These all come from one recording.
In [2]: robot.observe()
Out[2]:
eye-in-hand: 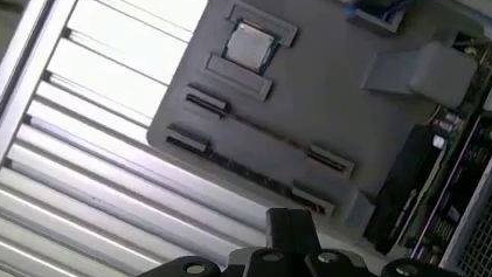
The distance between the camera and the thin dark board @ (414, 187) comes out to 31cm.
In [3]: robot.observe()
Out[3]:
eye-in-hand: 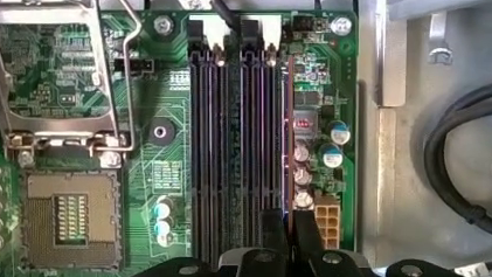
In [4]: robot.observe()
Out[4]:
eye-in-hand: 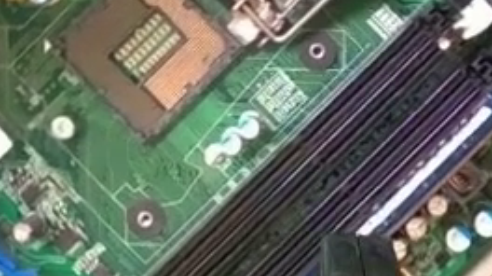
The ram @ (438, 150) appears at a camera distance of 21cm.
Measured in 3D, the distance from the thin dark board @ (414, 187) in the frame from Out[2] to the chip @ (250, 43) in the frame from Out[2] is 16cm.
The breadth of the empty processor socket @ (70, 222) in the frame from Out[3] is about 4cm.
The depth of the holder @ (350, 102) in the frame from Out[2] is 37cm.
